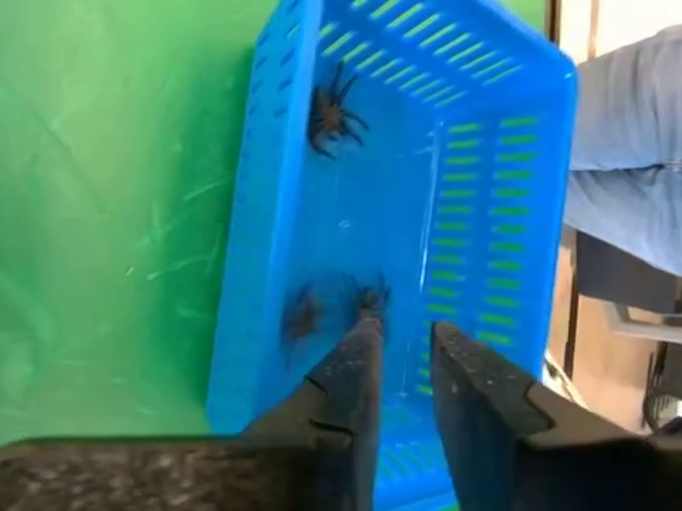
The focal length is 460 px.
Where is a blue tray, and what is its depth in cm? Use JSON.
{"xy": [476, 169], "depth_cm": 18.0}
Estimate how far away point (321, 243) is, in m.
0.166
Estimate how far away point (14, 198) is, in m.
0.112
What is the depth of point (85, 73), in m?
0.119
